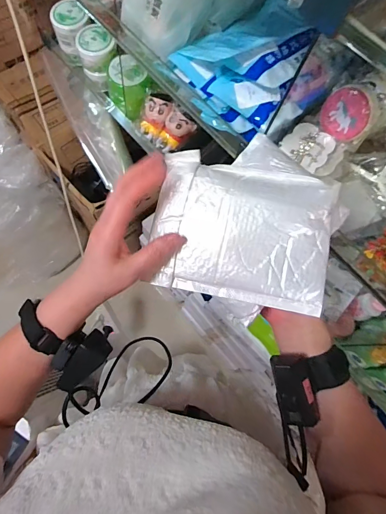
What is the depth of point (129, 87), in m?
0.74
